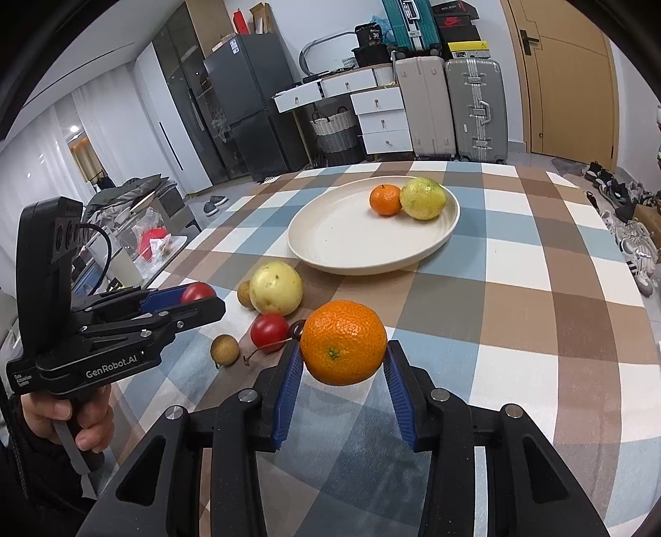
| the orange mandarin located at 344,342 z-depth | 11.0 centimetres |
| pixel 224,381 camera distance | 20.9 centimetres |
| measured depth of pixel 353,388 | 17.8 centimetres |
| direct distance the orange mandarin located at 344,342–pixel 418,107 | 188.4 centimetres |
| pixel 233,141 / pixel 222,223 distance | 258.9 centimetres |
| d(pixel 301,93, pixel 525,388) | 221.8 centimetres |
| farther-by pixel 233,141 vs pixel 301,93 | 78.0 centimetres |
